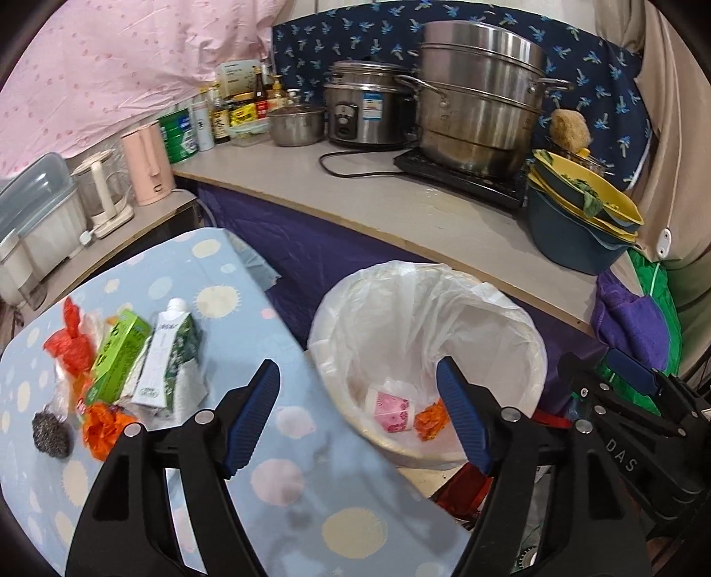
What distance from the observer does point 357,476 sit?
0.199 meters

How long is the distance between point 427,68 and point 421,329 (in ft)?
1.595

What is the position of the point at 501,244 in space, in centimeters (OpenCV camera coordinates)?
(22.8, -6.9, 38.5)

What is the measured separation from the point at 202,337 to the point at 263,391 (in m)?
0.247

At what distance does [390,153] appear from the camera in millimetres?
676

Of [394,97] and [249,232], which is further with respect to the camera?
[249,232]

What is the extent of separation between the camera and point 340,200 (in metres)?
0.462

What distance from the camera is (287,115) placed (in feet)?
2.136

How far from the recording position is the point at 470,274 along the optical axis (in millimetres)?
344

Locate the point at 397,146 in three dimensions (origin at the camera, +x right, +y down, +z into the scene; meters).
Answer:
(0.115, -0.402, 0.696)

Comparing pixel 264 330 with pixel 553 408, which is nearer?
pixel 264 330

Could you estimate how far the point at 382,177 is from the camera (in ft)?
1.777

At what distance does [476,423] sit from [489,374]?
0.995 ft

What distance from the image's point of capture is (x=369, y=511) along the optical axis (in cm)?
17.4

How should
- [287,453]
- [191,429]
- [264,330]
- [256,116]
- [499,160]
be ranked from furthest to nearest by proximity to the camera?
[256,116], [499,160], [264,330], [287,453], [191,429]

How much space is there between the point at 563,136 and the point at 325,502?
2.350ft

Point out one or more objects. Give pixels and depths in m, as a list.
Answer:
- orange wrapper [430, 418]: 0.390 m
- bin [525, 337]: 0.273 m

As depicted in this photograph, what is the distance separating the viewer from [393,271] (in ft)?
1.122
